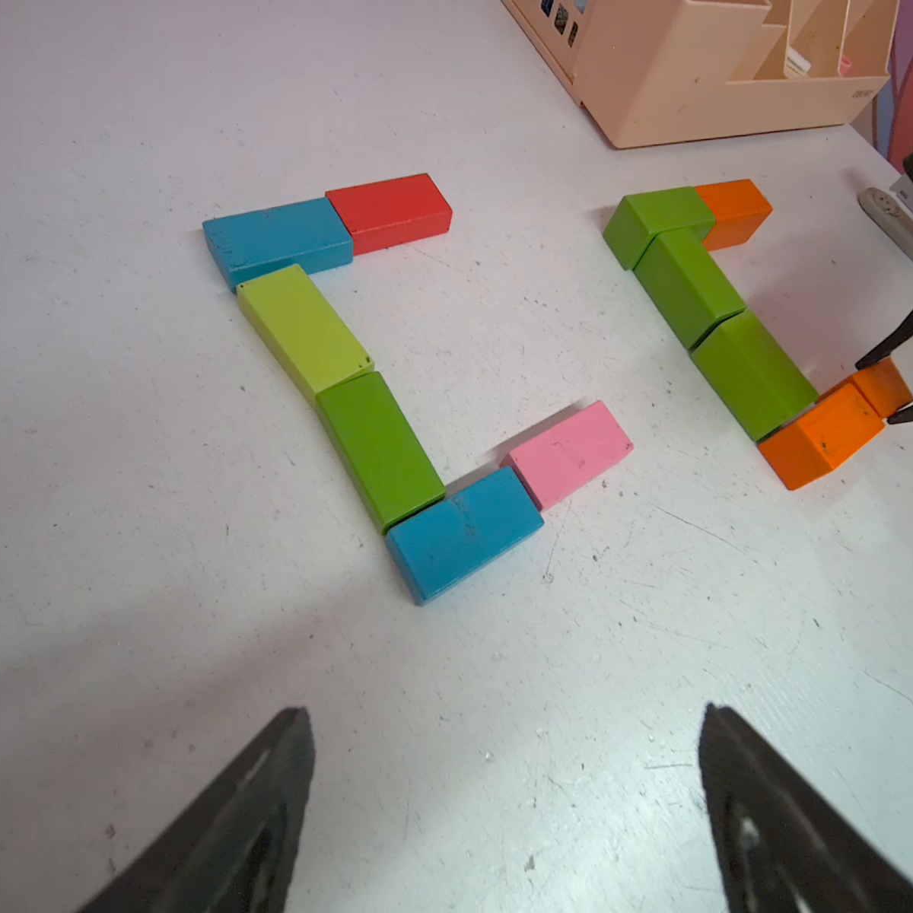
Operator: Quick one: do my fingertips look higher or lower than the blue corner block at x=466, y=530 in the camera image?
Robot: lower
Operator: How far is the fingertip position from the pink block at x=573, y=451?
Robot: approx. 15.1 cm
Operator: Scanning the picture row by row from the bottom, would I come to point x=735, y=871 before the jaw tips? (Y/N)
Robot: Y
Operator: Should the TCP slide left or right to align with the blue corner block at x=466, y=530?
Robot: left
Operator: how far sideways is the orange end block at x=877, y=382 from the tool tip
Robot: 21.6 cm right
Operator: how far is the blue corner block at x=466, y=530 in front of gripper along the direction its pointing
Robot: approx. 10.6 cm
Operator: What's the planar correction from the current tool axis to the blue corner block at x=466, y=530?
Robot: 1.4 cm left and 3.1 cm down
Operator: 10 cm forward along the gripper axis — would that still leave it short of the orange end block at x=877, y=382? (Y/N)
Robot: Y
